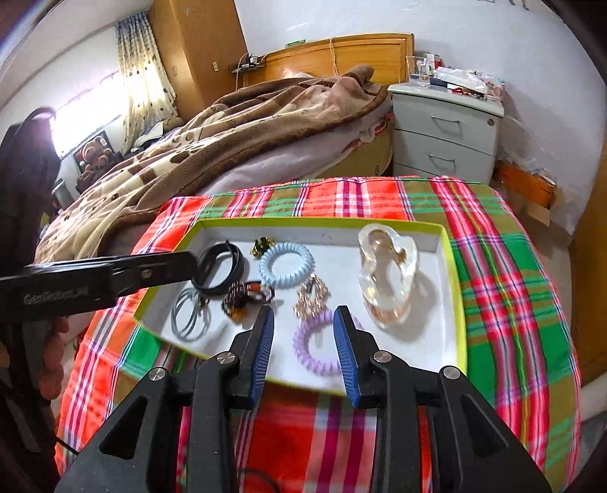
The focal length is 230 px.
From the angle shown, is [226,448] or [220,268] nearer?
[226,448]

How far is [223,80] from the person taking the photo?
4.761 ft

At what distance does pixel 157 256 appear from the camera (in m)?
0.121

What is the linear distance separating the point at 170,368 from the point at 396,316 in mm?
200

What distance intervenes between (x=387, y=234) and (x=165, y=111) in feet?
8.647

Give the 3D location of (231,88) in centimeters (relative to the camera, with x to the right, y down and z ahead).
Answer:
(-58.6, -139.8, 153.1)

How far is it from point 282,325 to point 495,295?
0.644ft

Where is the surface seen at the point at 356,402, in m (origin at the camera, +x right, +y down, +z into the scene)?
(0.018, 0.050, 0.066)

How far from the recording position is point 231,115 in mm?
950

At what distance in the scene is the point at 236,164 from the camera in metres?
0.501

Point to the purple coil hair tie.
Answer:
(322, 349)

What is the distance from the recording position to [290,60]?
3.829 feet

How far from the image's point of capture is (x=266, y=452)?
0.118 metres

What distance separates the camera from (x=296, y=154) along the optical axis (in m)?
0.544

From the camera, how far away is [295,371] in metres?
0.158

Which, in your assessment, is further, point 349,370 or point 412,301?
point 412,301

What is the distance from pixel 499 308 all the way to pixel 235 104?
1451mm

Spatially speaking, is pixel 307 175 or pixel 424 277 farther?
pixel 307 175

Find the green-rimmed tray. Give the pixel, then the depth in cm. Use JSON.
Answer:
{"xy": [450, 266], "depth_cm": 16.3}
